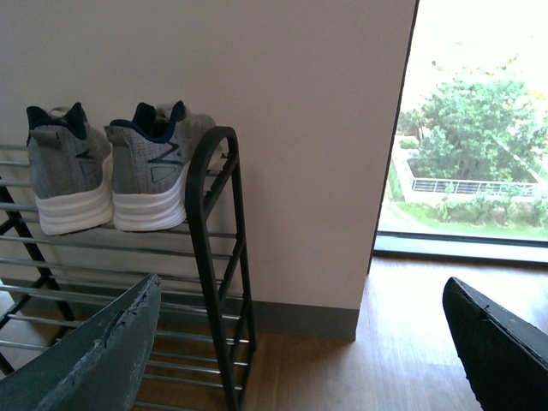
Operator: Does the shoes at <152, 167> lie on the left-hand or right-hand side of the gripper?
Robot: Relative to the gripper, the shoes at <152, 167> is on the left.
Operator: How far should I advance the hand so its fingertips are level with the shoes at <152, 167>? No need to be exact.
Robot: Looking down the gripper's axis, the fingertips are behind the shoes at <152, 167> by 10 inches.
